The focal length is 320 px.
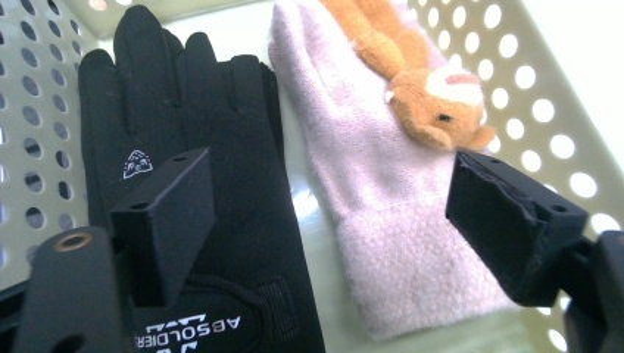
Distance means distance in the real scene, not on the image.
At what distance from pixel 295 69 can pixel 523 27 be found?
0.334 feet

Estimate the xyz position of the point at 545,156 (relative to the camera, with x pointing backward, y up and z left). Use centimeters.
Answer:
(-12.6, 0.8, -9.2)

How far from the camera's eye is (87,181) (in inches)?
6.11

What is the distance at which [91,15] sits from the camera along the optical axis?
191 millimetres

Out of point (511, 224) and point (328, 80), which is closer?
point (511, 224)

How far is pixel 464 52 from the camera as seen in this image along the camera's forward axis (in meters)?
0.157

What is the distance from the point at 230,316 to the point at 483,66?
15.7 centimetres

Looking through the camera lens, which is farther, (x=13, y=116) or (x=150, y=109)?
(x=150, y=109)

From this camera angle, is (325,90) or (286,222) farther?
(325,90)

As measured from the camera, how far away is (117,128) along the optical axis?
154 millimetres

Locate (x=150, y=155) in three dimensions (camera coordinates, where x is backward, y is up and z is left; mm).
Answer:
(-148, 10, 75)

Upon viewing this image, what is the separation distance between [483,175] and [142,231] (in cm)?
8.6

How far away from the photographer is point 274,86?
0.587 feet

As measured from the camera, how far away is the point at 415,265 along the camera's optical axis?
0.470 ft

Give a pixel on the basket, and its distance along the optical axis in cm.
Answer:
(543, 111), 12.2 cm

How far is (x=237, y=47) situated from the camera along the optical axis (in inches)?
7.80

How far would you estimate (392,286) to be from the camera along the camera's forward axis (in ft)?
0.473

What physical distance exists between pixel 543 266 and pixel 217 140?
5.15 inches
